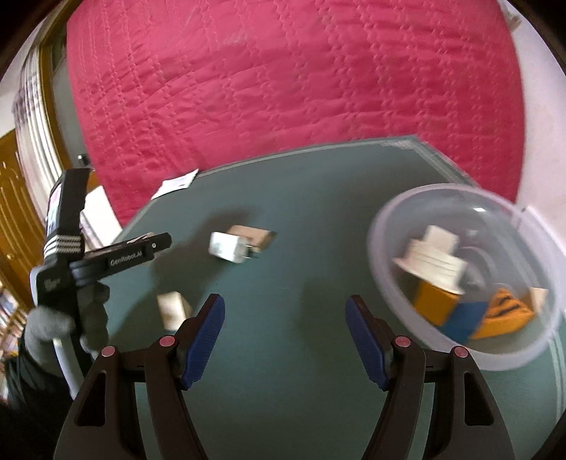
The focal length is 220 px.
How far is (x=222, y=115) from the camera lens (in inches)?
20.47

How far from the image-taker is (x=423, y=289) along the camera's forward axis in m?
0.135

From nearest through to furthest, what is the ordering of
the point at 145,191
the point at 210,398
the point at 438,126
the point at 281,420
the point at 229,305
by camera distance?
1. the point at 281,420
2. the point at 210,398
3. the point at 229,305
4. the point at 438,126
5. the point at 145,191

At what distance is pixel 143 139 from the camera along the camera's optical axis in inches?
22.77

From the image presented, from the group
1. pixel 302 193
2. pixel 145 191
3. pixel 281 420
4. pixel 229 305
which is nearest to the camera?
pixel 281 420

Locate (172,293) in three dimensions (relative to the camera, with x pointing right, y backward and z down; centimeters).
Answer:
(-11.4, -19.7, 5.6)

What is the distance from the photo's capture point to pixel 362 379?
0.398 feet

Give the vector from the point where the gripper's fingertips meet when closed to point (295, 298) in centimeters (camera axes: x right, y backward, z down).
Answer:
(1.0, -6.5, 1.8)

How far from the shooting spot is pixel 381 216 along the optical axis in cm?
19.7

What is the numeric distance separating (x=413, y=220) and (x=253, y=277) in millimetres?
188

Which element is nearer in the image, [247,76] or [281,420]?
[281,420]

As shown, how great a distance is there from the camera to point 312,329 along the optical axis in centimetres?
16.5

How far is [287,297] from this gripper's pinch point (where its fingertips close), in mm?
70

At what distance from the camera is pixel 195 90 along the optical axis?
477 mm

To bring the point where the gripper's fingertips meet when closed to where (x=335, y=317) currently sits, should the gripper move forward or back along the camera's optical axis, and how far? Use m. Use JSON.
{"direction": "forward", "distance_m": 0.039}

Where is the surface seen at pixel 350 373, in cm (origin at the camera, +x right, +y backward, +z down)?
(4.7, -12.8, 9.5)

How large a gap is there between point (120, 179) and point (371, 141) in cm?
90.9

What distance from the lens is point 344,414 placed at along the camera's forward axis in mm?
105

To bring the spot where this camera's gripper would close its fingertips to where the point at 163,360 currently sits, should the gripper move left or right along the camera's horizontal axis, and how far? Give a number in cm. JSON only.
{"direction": "left", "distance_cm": 4.3}

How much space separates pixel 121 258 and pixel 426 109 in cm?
68.5

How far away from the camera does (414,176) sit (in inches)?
12.23

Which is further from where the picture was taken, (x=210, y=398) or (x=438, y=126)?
(x=438, y=126)

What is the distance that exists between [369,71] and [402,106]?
124 millimetres

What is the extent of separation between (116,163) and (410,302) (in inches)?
38.45

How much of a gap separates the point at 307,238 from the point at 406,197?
0.127 metres

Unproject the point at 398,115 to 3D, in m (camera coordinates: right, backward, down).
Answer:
(0.299, -0.444, -0.323)

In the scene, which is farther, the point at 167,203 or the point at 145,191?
the point at 145,191
